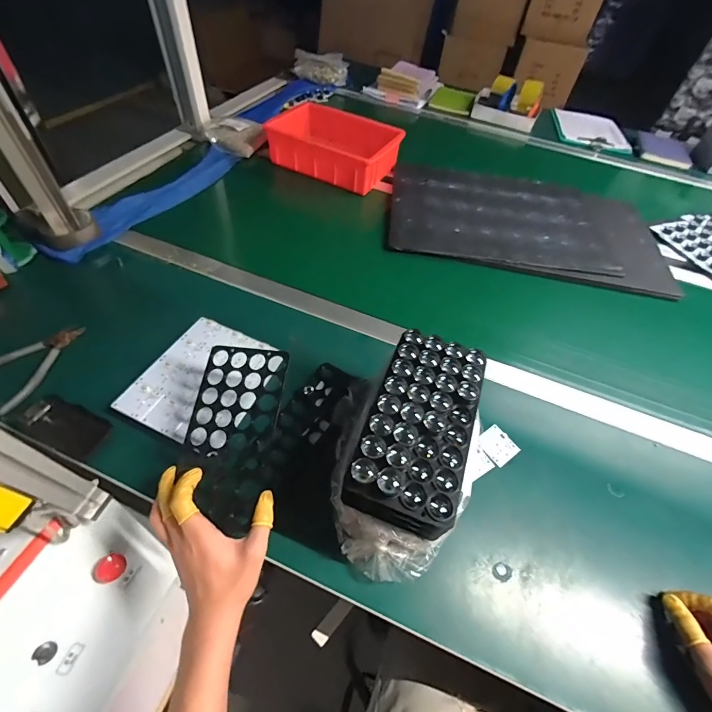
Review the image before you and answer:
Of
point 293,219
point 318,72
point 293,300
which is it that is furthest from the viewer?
point 318,72

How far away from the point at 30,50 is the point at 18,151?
1.873m

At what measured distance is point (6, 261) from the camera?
58.1cm

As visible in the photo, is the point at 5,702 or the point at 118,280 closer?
the point at 5,702

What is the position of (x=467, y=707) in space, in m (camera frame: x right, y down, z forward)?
(0.127, 0.399, 0.407)

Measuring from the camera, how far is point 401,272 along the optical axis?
0.691 metres

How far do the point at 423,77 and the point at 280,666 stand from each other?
5.990ft

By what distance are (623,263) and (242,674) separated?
4.014ft

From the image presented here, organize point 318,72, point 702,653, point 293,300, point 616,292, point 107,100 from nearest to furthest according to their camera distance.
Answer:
point 702,653 < point 293,300 < point 616,292 < point 318,72 < point 107,100

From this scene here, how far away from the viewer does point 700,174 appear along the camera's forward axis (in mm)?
1035

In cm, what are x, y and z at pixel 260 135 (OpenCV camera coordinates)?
(-23.5, -54.5, 88.6)

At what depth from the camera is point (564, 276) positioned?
72.4cm

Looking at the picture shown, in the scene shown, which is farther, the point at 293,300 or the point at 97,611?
the point at 293,300

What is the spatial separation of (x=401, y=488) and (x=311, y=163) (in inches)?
31.48

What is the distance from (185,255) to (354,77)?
3.264 ft

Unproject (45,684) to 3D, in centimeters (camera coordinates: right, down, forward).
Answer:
(-33.2, 35.2, 38.3)

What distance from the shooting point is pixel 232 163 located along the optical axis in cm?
89.6

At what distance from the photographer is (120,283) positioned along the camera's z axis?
652 millimetres

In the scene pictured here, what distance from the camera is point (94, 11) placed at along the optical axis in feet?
5.596

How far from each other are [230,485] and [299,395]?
0.495ft

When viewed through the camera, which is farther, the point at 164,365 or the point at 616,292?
the point at 616,292

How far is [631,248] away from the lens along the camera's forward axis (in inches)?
30.26

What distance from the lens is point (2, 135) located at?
1.676 ft
